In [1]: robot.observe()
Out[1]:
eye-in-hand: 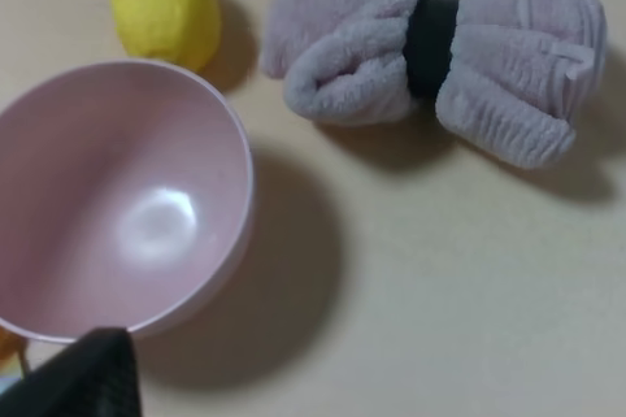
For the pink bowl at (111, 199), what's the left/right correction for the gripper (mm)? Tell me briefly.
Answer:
Should be 168 millimetres to the left.
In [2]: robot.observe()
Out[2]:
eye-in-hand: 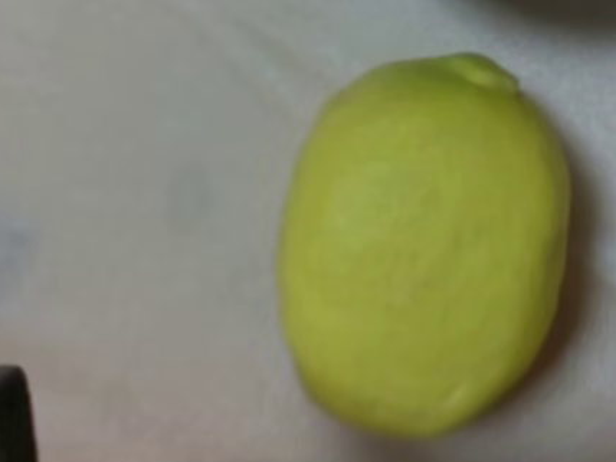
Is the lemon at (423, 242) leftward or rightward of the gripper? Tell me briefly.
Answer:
Right!
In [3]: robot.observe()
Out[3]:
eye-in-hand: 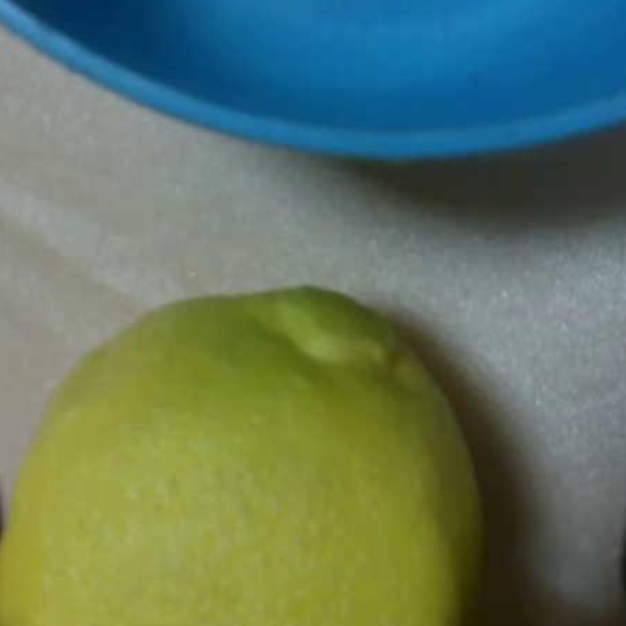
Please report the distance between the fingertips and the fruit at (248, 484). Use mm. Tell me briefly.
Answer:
About 43 millimetres.
